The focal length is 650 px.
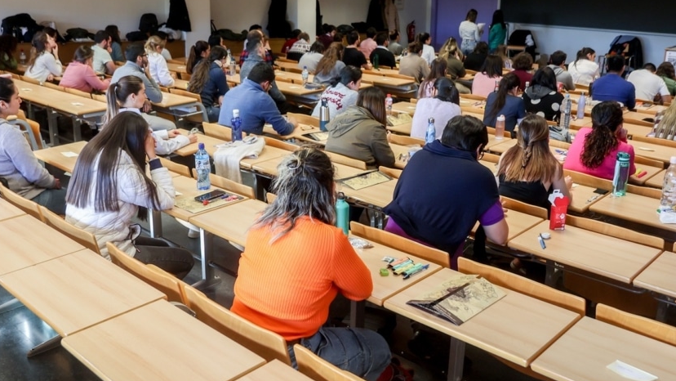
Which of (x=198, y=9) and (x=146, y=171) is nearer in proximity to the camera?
(x=146, y=171)

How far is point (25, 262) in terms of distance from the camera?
127 inches

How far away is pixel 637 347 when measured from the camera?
8.68ft

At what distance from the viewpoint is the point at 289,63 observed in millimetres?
11902

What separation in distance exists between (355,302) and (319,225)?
2.91 feet

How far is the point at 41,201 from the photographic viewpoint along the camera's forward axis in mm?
4677

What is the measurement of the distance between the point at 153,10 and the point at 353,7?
5987 mm

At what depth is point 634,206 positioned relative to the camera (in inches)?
169

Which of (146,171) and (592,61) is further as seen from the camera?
(592,61)

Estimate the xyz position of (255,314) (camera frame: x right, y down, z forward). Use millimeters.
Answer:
(-355, 531, 2823)

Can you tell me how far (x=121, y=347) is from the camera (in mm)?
2524

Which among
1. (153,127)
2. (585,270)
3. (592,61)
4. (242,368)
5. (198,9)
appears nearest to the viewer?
(242,368)

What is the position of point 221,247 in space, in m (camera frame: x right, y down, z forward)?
(-0.94, 0.46, 5.24)

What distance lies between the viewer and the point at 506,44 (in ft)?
53.0

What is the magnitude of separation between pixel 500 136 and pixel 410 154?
44.8 inches

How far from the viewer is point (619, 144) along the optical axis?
486 cm

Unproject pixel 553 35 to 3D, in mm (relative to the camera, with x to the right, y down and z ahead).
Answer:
(5277, -3798, 16217)

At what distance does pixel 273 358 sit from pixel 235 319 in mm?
221

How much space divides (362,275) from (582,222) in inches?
68.7

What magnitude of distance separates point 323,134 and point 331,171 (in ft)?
10.0

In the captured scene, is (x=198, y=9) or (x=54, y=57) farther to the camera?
(x=198, y=9)

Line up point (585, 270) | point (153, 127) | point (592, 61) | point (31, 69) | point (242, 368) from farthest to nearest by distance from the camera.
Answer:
point (592, 61) > point (31, 69) > point (153, 127) > point (585, 270) > point (242, 368)

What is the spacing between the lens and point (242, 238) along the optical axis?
3.58m
